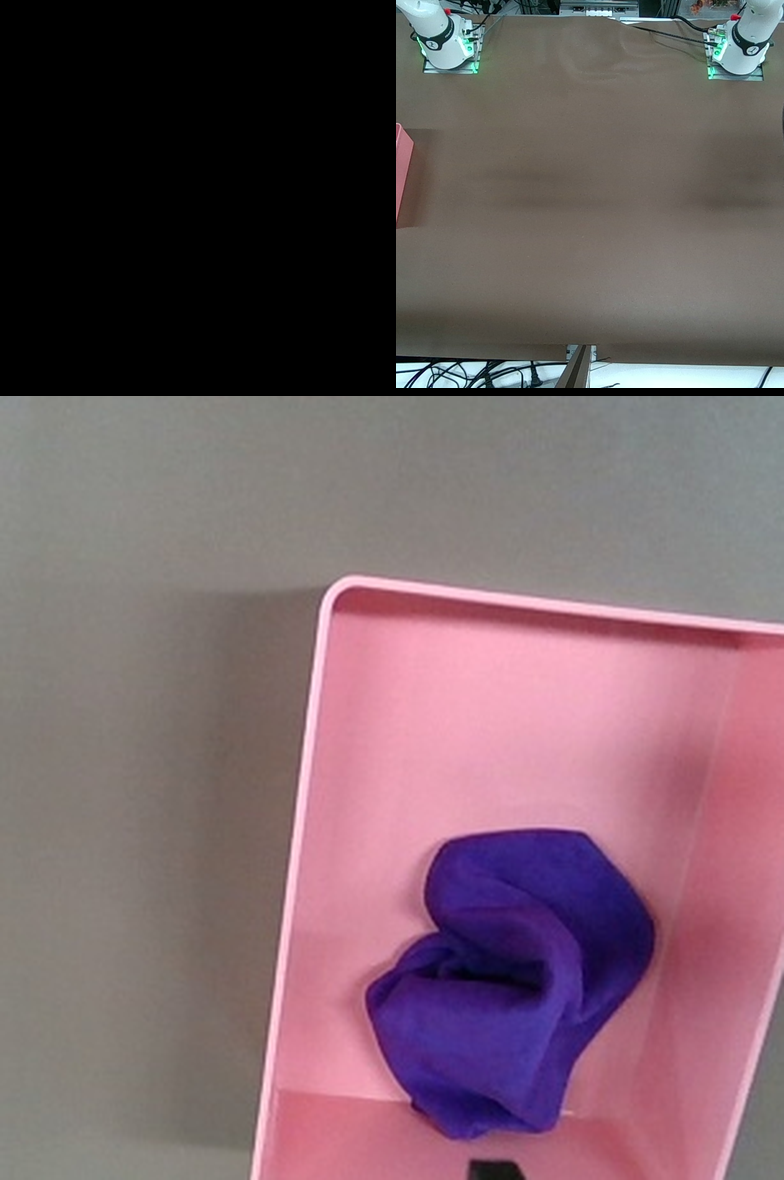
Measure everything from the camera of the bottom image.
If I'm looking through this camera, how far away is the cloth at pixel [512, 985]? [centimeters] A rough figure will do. The depth is 55 centimeters.
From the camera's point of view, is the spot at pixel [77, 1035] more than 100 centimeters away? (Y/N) N.
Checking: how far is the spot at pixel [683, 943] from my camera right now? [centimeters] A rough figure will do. Around 59 centimeters.
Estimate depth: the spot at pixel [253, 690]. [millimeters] That's 530 millimeters.
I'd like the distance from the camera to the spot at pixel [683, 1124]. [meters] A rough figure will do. Approximately 0.57 meters.
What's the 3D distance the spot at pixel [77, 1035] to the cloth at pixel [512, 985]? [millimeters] About 256 millimeters.
